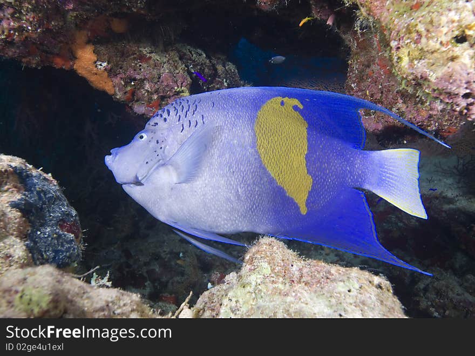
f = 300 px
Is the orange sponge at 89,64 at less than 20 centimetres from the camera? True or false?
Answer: false
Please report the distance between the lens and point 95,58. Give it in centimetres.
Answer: Roughly 34.3 centimetres from the viewpoint.
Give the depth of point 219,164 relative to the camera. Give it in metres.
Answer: Roughly 0.215 metres.
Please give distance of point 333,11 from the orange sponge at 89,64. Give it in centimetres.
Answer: The distance is about 27.0 centimetres.
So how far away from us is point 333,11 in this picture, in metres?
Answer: Estimated at 0.292 metres.
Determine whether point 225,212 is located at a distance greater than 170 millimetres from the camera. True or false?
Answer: true
